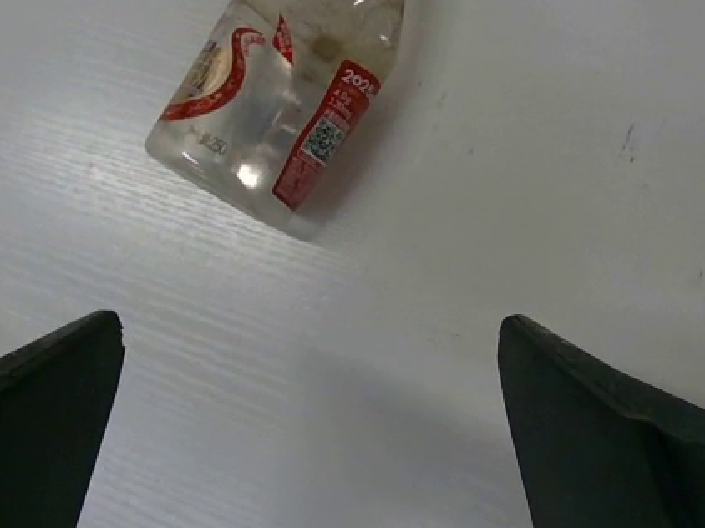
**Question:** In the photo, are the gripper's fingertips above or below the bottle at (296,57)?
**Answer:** Below.

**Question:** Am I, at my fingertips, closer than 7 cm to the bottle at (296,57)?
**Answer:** No.

